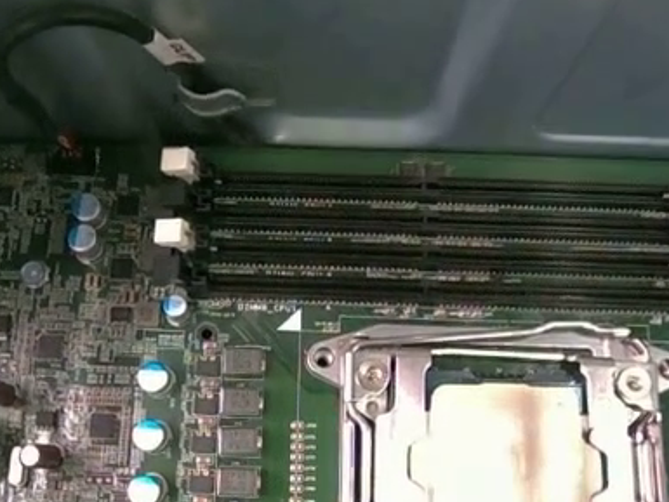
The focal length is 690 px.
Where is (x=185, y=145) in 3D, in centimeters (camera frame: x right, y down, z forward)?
(-4.5, -3.1, 20.6)

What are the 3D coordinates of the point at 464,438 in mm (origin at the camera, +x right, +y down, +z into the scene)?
(33, 48, 175)

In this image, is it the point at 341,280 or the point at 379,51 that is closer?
the point at 379,51

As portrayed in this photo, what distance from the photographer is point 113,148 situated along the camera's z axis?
0.202 meters

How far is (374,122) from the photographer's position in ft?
0.664

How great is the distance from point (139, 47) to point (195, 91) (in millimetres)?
23

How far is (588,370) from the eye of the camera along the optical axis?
18.4 cm

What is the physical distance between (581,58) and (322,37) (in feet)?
0.199

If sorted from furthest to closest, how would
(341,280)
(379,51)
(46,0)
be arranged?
(341,280)
(379,51)
(46,0)

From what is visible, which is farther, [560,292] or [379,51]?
[560,292]

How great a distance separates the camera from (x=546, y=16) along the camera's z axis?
0.154m

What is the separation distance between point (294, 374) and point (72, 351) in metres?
0.061

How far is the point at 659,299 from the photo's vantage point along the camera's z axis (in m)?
0.196

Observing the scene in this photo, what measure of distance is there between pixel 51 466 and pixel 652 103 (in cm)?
18.1

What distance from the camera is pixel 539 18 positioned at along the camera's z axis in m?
0.155

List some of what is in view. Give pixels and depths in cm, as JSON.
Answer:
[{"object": "motherboard", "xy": [82, 405], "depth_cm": 17.8}, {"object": "cpu", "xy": [506, 464], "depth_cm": 17.3}]

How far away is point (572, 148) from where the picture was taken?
0.208m

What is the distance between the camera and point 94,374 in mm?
181
